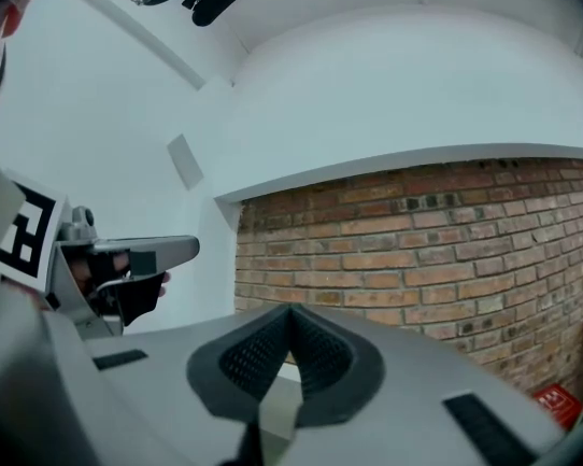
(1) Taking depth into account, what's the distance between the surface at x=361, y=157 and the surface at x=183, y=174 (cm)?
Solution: ~74.7 centimeters
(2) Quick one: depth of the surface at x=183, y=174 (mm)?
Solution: ~644 millimeters
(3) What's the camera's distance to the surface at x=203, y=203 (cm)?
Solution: ~61.9 centimeters
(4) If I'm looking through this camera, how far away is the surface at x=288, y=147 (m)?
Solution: ~0.527 meters
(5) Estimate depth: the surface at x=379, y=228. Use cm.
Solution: ~49.5 centimeters
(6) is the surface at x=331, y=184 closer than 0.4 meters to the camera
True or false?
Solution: False
